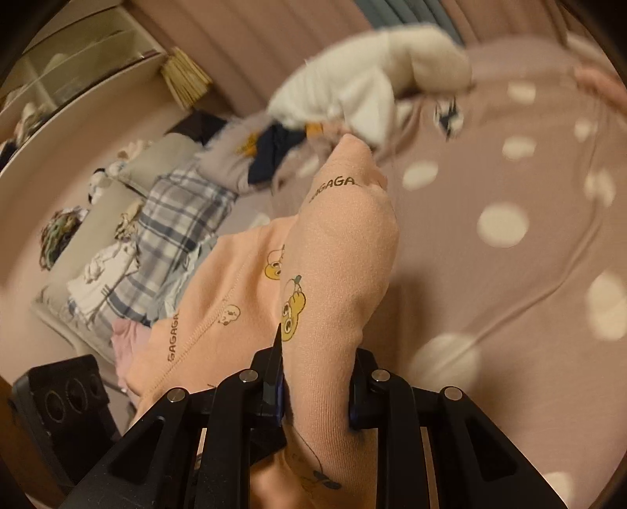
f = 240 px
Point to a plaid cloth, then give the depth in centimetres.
[176, 219], 67.4 centimetres
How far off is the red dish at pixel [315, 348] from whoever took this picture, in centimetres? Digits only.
no red dish visible
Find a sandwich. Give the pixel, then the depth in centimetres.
no sandwich visible
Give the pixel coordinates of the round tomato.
not found
